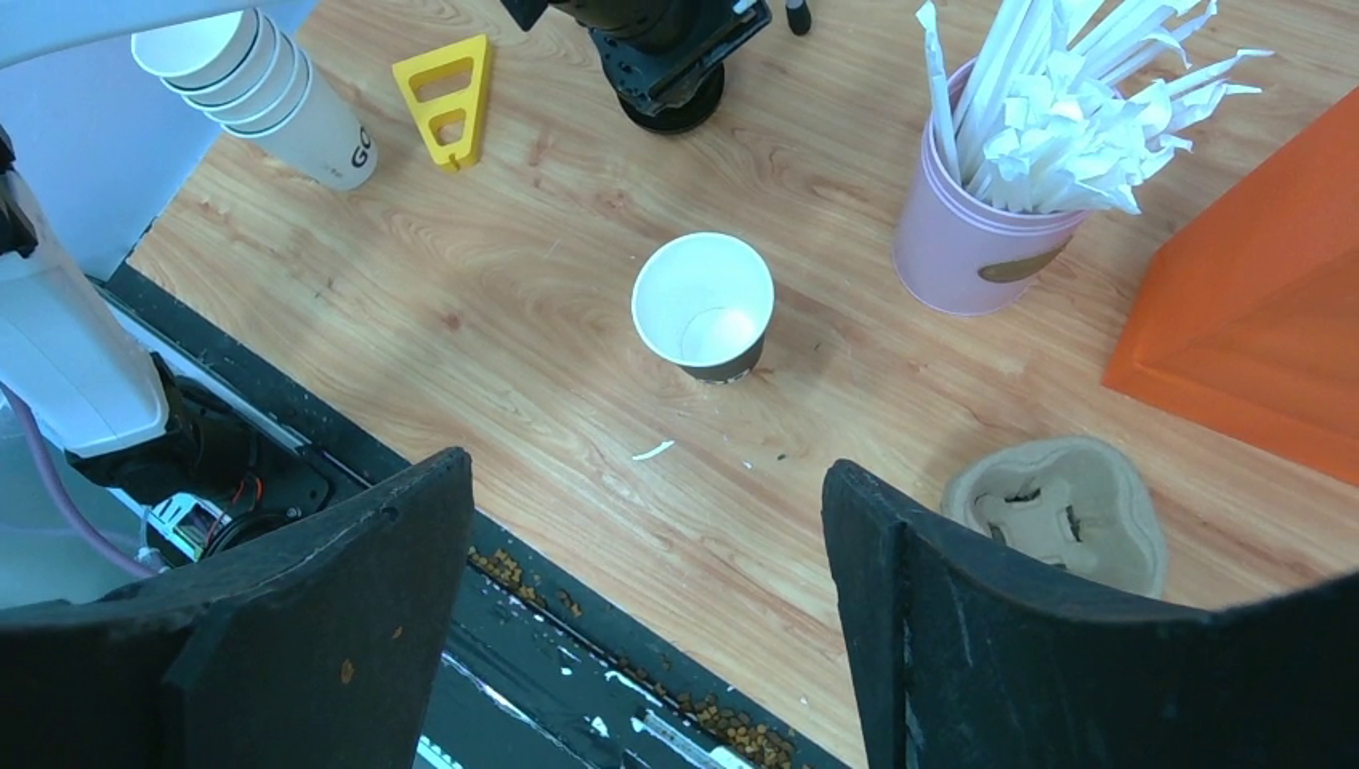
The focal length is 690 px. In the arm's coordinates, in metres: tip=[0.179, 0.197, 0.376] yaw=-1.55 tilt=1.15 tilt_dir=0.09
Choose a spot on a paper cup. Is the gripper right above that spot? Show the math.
Paper cup: pixel (702, 305)
Where the gripper would land: (756, 538)
Offset right in the picture ≈ -0.027 m
Offset up in the picture ≈ 0.154 m
Picture right, in the arm's axes = (cos(yaw), sin(yaw)) = (cos(-1.55), sin(-1.55)) = (0.021, -1.000)
Picture up, in the arm's axes = (-sin(yaw), cos(yaw)) = (1.000, 0.021)
Move = offset right × picture right + offset up × picture up = -0.027 × (0.021, -1.000) + 0.154 × (1.000, 0.021) = (0.153, 0.030) m
Goal = tip + move = (0.179, 0.197) + (0.153, 0.030) = (0.332, 0.227) m
Distance to move = √(0.153² + 0.030²) = 0.156 m
Lined up (within 0.02 m)? 0.156 ≥ 0.02, so no
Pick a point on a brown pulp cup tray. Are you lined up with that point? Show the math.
Brown pulp cup tray: pixel (1066, 513)
Where the gripper would land: (756, 538)
Offset right in the picture ≈ 0.193 m
Offset up in the picture ≈ 0.009 m
Picture right, in the arm's axes = (cos(yaw), sin(yaw)) = (cos(-1.55), sin(-1.55)) = (0.021, -1.000)
Picture up, in the arm's axes = (-sin(yaw), cos(yaw)) = (1.000, 0.021)
Move = offset right × picture right + offset up × picture up = 0.193 × (0.021, -1.000) + 0.009 × (1.000, 0.021) = (0.013, -0.193) m
Goal = tip + move = (0.179, 0.197) + (0.013, -0.193) = (0.192, 0.004) m
Distance to move = √(0.013² + (-0.193)²) = 0.193 m
Lined up (within 0.02 m)? 0.193 ≥ 0.02, so no
